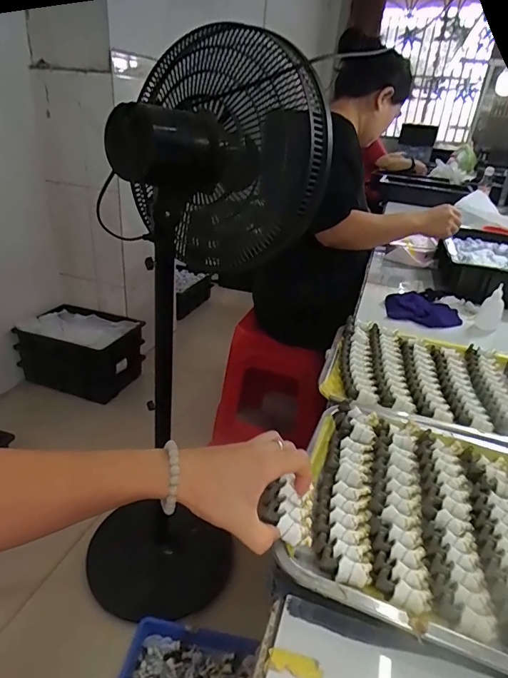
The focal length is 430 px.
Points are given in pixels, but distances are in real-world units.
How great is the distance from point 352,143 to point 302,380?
0.691m

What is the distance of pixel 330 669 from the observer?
1.019ft

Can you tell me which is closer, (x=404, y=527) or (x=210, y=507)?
(x=210, y=507)

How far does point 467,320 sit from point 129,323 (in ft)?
4.691

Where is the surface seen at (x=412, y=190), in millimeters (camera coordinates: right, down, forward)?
(937, -882, 2560)

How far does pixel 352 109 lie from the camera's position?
1.198 metres

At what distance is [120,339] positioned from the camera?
1832 mm

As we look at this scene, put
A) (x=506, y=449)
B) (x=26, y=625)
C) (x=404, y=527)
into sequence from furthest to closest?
(x=26, y=625) → (x=506, y=449) → (x=404, y=527)

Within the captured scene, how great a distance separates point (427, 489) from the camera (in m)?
0.441

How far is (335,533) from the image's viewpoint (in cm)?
38.3

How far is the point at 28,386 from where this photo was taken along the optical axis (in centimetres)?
183.8

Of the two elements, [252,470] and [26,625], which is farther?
[26,625]

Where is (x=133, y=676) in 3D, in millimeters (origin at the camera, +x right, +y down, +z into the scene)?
(-261, 731, 937)

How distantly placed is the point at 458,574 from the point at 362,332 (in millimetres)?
441

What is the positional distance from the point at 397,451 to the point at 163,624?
0.869m

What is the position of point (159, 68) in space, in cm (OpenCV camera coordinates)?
(-17.9, -51.0, 81.6)

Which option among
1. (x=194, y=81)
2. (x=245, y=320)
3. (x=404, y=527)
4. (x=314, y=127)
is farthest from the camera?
(x=245, y=320)

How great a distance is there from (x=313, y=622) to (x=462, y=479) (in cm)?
23.1

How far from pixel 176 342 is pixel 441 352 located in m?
2.055

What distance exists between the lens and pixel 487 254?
1269 millimetres

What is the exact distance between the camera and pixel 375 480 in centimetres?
44.1

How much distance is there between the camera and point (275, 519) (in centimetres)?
36.4

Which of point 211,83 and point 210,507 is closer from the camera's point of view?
point 210,507
